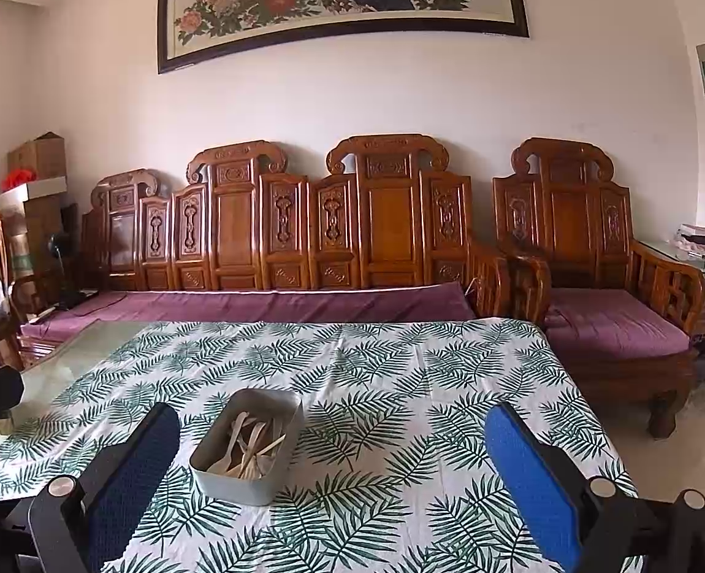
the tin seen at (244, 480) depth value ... 0.41 metres
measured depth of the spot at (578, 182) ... 1.42 metres
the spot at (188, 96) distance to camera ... 1.60 metres
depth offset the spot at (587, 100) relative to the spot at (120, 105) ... -0.29 metres
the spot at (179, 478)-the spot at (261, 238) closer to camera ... The spot at (179, 478)
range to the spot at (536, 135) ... 1.45 metres
